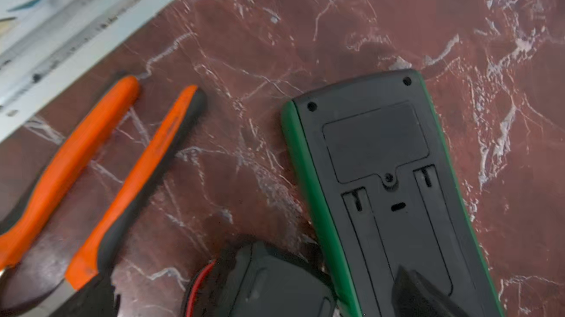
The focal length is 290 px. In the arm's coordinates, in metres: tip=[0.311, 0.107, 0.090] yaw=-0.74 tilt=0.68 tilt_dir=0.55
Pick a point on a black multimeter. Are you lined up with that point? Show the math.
Black multimeter: at (259, 309)
Going straight down, the gripper lands at: (236, 250)
Offset right in the picture ≈ 0.010 m
Offset up in the picture ≈ -0.023 m
Picture right, in the arm's axes = (cos(yaw), sin(yaw)) = (cos(-0.74), sin(-0.74)) = (0.738, -0.674)
Picture up, in the arm's axes = (-sin(yaw), cos(yaw)) = (0.674, 0.738)
Move = offset right × picture right + offset up × picture up = 0.010 × (0.738, -0.674) + (-0.023) × (0.674, 0.738) = (-0.008, -0.024) m
Target = tip + move = (0.311, 0.107) + (-0.008, -0.024) = (0.303, 0.083) m
Length of the move = √((-0.008)² + (-0.024)²) = 0.025 m
Lined up (within 0.02 m)? 0.025 ≥ 0.02, so no
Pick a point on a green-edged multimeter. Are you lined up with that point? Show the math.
Green-edged multimeter: at (380, 197)
Going straight down, the gripper lands at: (236, 250)
Offset right in the picture ≈ 0.077 m
Offset up in the picture ≈ 0.021 m
Picture right, in the arm's axes = (cos(yaw), sin(yaw)) = (cos(-0.74), sin(-0.74)) = (0.738, -0.674)
Picture up, in the arm's axes = (-sin(yaw), cos(yaw)) = (0.674, 0.738)
Move = offset right × picture right + offset up × picture up = 0.077 × (0.738, -0.674) + 0.021 × (0.674, 0.738) = (0.071, -0.036) m
Target = tip + move = (0.311, 0.107) + (0.071, -0.036) = (0.382, 0.071) m
Length of the move = √(0.071² + (-0.036)²) = 0.080 m
Lined up (within 0.02 m)? 0.080 ≥ 0.02, so no
